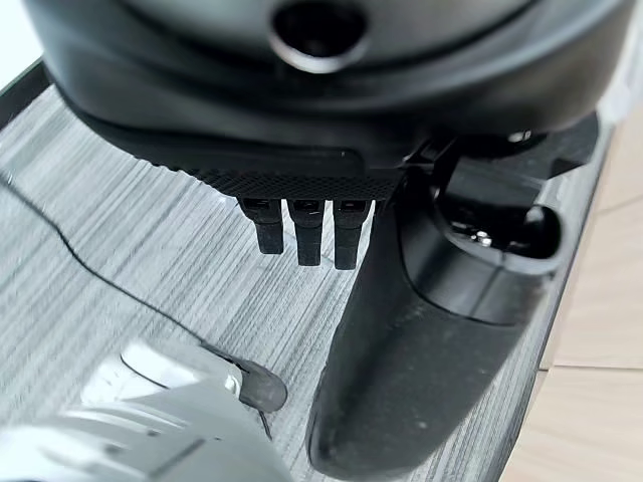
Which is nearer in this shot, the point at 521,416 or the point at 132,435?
the point at 132,435

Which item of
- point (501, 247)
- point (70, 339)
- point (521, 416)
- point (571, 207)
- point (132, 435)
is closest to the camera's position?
point (501, 247)

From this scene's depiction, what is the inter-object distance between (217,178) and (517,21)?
2.64 inches

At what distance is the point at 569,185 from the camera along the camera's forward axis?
0.816 metres

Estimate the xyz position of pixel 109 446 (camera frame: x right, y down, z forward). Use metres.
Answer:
(-0.124, 0.106, 0.167)

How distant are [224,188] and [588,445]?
0.723 meters

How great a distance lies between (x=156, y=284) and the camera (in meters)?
0.552

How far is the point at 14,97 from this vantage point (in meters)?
0.562

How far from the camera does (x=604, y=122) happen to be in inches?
32.53

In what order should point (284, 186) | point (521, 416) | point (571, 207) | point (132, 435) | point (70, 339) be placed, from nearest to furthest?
point (284, 186)
point (132, 435)
point (70, 339)
point (521, 416)
point (571, 207)

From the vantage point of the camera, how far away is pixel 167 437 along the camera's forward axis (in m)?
0.188

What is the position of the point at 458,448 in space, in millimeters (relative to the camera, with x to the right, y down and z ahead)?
(256, 403, 626)

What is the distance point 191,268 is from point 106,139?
560 millimetres

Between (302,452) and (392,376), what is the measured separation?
0.586 m

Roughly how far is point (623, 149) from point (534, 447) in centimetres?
71.6

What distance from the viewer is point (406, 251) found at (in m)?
0.061

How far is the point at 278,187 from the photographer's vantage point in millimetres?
84

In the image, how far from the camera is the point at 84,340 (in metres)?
0.508

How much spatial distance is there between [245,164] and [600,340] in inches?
27.23

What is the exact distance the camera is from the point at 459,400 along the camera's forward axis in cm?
7.0

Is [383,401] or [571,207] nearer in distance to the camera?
[383,401]

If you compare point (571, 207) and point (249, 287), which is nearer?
point (249, 287)

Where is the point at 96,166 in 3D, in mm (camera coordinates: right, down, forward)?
(-445, -163, 574)
